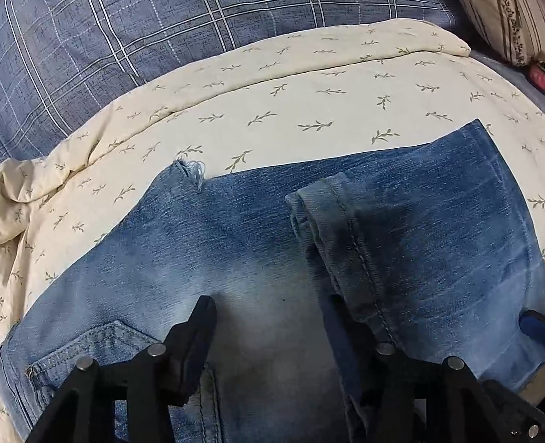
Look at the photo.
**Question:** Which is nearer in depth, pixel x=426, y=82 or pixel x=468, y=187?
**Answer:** Pixel x=468, y=187

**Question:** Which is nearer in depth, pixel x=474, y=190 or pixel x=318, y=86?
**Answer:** Pixel x=474, y=190

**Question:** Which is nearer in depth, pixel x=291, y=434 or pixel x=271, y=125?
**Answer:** Pixel x=291, y=434

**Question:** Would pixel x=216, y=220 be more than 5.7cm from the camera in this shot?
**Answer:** Yes

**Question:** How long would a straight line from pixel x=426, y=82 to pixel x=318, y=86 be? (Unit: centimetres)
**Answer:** 11.7cm

